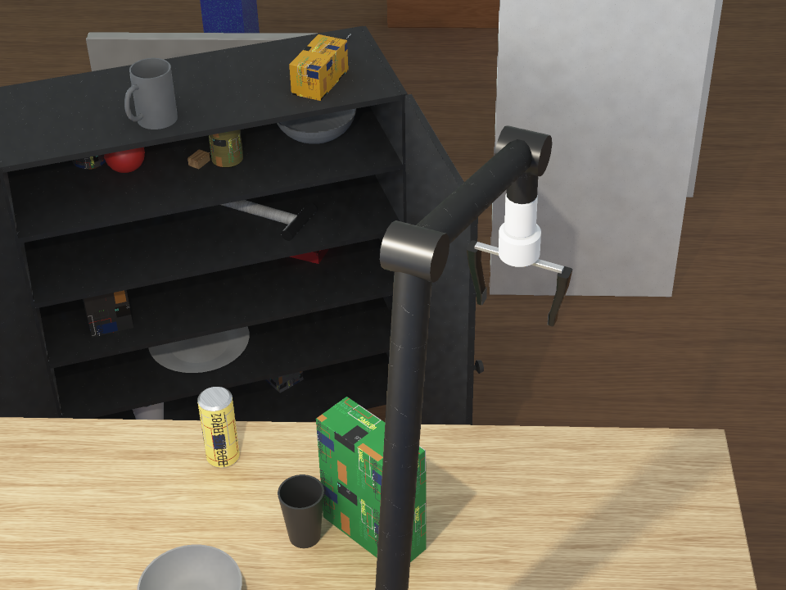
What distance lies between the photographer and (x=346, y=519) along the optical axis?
2.015 m

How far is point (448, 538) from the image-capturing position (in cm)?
203.2

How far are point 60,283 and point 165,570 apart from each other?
1.003m

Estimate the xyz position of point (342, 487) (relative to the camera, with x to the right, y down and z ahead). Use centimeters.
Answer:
(-7.3, 27.9, 197.5)

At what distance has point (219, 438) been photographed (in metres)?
2.104

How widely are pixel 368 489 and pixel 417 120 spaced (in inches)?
38.15

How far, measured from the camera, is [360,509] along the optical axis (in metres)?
1.968

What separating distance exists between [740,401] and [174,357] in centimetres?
134.0

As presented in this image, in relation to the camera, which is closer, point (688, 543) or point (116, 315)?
point (688, 543)

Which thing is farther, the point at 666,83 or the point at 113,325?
the point at 666,83

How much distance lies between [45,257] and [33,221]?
195mm

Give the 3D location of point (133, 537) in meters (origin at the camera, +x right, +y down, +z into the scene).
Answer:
(-0.392, 0.364, 2.046)

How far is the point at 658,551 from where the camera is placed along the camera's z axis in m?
2.006

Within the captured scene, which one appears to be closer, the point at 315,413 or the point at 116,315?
the point at 116,315

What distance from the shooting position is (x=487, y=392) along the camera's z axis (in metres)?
3.275

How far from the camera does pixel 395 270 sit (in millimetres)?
1428

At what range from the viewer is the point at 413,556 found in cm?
199.8
